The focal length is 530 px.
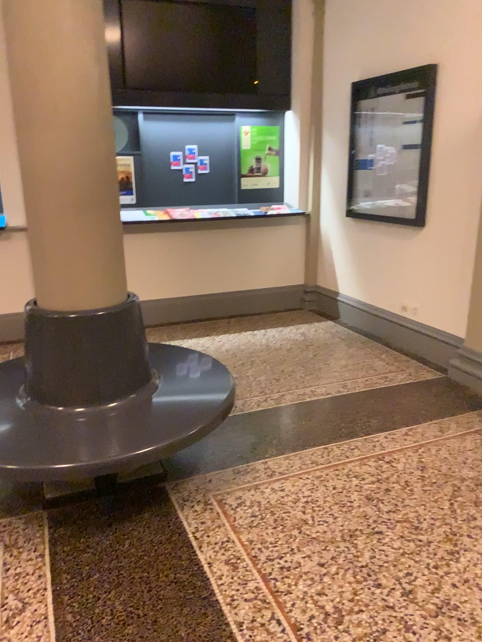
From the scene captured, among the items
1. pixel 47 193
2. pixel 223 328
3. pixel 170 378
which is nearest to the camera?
pixel 47 193

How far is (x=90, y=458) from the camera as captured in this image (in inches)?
77.0

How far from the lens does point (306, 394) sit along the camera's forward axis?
3502 mm

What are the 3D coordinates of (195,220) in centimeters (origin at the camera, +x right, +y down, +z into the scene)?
(-41, -87, 495)

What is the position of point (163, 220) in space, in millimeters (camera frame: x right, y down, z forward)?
(-700, -850, 4863)

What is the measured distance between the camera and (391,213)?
4.26m

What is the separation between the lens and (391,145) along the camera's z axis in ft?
13.7

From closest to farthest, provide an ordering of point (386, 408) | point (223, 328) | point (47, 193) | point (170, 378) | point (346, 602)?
point (346, 602)
point (47, 193)
point (170, 378)
point (386, 408)
point (223, 328)

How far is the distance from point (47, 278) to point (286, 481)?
4.68ft

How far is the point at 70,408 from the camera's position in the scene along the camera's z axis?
7.55ft

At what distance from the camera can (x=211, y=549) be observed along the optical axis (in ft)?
6.87

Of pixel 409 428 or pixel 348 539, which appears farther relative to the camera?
pixel 409 428

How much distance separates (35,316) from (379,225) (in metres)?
3.08

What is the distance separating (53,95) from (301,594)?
6.74 feet

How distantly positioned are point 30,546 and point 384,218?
3.47 metres

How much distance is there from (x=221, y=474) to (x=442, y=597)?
1120 mm

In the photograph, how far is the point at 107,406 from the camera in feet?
7.64

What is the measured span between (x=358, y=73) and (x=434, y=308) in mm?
2090

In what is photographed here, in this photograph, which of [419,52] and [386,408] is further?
[419,52]

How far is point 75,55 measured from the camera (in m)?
2.06

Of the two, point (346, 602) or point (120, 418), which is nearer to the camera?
point (346, 602)

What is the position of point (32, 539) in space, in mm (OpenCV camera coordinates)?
(-840, 913, 2162)

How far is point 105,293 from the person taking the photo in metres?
2.36
